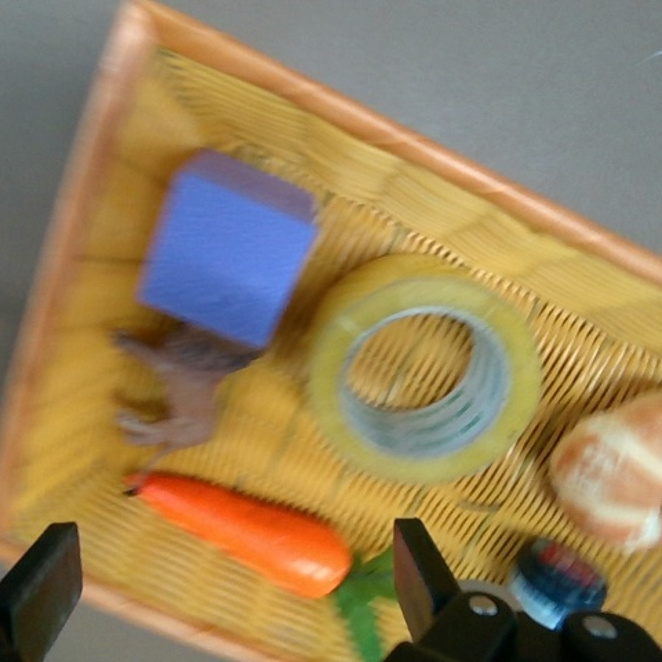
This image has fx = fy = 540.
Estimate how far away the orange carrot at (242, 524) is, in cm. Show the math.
Actual size ≈ 13.2 cm
Edge pixels: (147, 477), (345, 576)
Apparent size = √((345 - 147)² + (576 - 477)²) = 221 px
Distance from the camera = focal length · actual size / apparent size = 540 · 13.2 / 221 = 32.3 cm
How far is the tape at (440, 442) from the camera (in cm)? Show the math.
Actual size ≈ 10.7 cm
Edge pixels: (358, 466), (476, 283)
Apparent size = √((476 - 358)² + (466 - 283)²) = 218 px
Distance from the camera = focal length · actual size / apparent size = 540 · 10.7 / 218 = 26.5 cm
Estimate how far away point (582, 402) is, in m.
0.298
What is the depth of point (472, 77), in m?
0.251
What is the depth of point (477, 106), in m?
0.255
